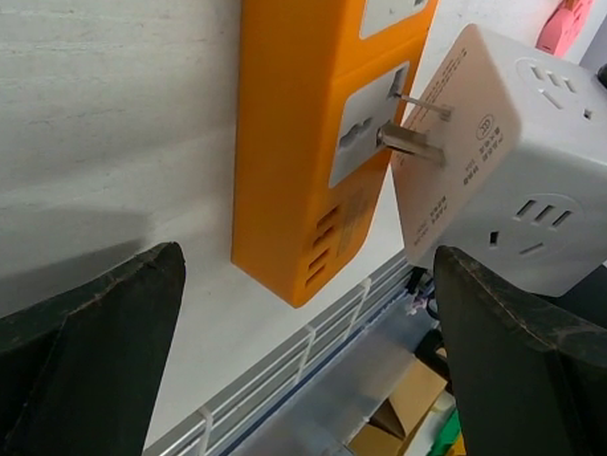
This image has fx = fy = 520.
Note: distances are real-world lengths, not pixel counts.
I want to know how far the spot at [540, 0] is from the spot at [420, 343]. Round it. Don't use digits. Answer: seventy-four centimetres
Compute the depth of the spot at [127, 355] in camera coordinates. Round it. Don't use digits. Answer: eleven centimetres
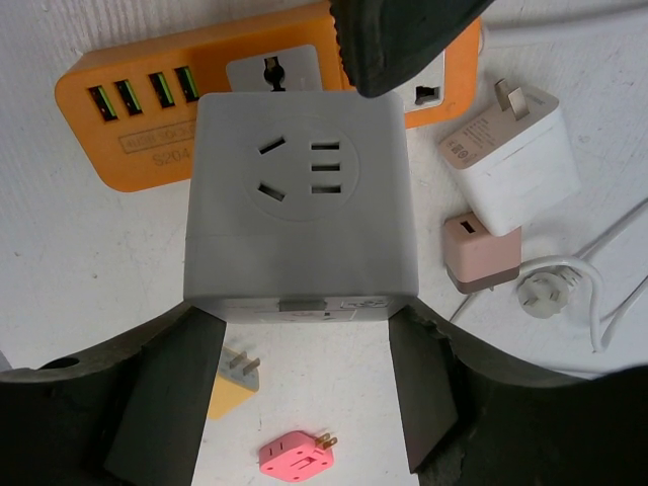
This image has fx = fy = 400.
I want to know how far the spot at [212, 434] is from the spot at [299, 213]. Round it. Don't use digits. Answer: thirty-two centimetres
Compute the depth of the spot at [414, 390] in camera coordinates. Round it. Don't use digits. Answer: ten centimetres
